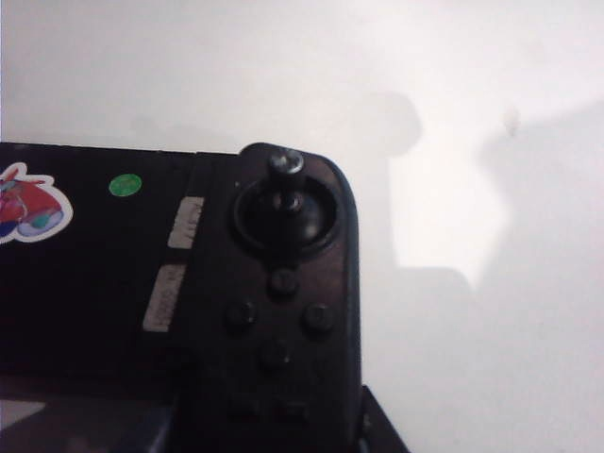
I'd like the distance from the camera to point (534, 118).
0.201m

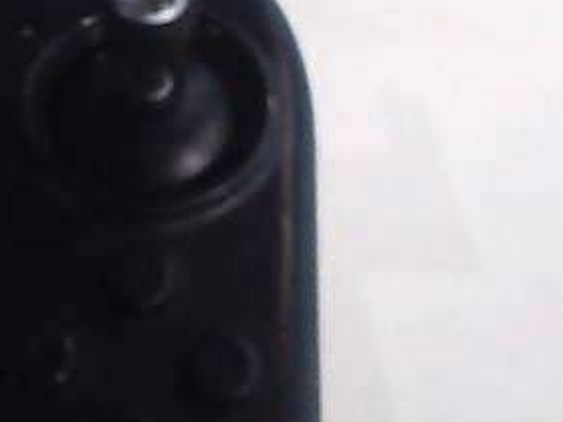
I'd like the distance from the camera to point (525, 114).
0.155m

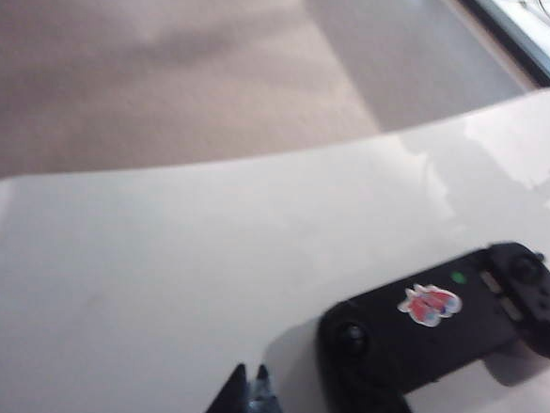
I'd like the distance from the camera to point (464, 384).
0.343m

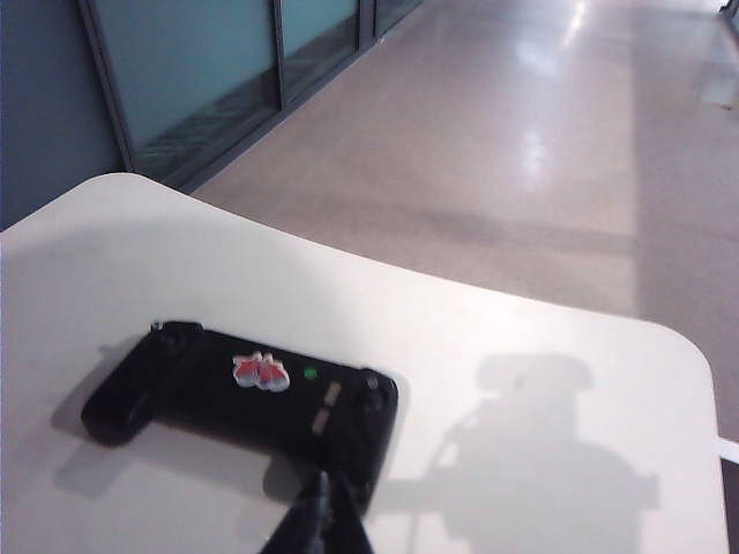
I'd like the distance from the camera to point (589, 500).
0.379m

